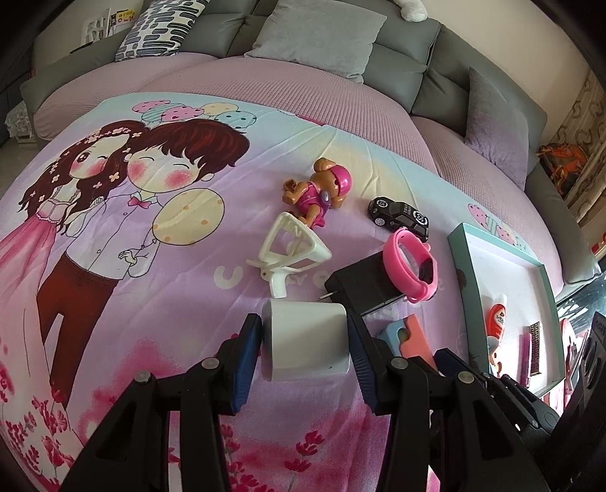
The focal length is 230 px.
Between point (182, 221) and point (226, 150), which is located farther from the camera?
point (226, 150)

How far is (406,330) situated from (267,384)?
0.341ft

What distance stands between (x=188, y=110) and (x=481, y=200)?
24.01 inches

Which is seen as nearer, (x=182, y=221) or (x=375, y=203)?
(x=182, y=221)

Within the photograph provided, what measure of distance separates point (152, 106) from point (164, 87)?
0.543ft

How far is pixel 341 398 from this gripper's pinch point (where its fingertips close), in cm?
6.4

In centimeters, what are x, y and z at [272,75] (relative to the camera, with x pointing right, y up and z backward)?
(-7.3, 45.7, -43.4)

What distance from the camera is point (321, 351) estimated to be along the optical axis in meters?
0.107

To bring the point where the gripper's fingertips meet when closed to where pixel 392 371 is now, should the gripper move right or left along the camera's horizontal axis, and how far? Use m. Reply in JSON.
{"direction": "right", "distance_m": 0.033}

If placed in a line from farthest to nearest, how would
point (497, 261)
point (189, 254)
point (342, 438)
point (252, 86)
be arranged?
point (252, 86) > point (497, 261) > point (189, 254) > point (342, 438)

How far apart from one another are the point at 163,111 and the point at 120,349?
0.324 metres

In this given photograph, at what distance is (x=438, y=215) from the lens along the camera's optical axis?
27.0 cm

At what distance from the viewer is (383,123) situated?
0.420 meters

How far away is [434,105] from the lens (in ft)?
2.144

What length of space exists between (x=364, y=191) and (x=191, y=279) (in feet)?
0.664

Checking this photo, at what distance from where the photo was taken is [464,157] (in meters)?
0.490

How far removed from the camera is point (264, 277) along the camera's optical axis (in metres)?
0.152

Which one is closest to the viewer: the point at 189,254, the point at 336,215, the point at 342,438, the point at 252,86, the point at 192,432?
the point at 192,432

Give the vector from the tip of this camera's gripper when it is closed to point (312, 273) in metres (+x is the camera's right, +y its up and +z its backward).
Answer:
(0.009, 0.025, -0.051)

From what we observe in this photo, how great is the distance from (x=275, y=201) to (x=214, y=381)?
16.9 centimetres

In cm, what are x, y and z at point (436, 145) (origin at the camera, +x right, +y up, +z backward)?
(38.6, 33.0, -52.5)

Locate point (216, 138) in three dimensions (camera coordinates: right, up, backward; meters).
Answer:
(-0.101, 0.144, -0.235)

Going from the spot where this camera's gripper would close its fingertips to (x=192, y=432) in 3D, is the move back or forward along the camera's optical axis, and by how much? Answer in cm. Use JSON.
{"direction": "back", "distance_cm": 8.5}

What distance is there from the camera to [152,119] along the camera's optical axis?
230 mm

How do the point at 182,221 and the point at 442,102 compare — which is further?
the point at 442,102

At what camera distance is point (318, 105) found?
38.1 cm

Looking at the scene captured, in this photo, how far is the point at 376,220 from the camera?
22.6 centimetres
